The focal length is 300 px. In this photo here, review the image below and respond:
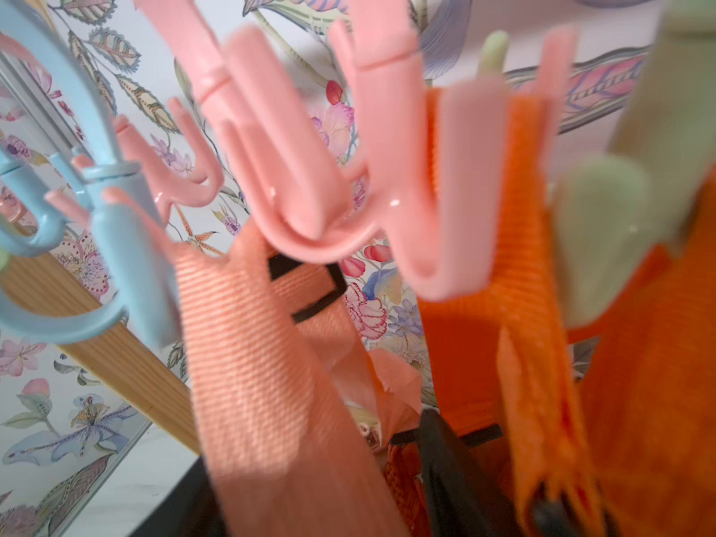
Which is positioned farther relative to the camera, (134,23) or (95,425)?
(95,425)

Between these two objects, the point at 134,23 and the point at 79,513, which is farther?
the point at 79,513

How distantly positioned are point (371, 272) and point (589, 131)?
252mm

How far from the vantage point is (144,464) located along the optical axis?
535mm

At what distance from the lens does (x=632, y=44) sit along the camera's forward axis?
0.19 metres

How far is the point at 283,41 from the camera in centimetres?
25.9

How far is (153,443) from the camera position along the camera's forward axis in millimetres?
561

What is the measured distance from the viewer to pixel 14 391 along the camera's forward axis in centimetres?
46.0

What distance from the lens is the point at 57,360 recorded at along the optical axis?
1.655 ft

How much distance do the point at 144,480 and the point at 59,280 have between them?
0.46 meters

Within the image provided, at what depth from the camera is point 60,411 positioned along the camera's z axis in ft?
1.70

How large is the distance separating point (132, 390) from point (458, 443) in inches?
13.93

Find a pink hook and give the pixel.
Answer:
(426, 246)

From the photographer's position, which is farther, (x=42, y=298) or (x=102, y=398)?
(x=102, y=398)

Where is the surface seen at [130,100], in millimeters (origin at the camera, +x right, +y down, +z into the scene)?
(-309, -212, 375)

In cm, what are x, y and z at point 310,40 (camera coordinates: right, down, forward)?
(-4.1, -18.3, 25.0)

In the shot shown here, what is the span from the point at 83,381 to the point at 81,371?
0.02m

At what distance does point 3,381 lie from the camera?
1.469 feet
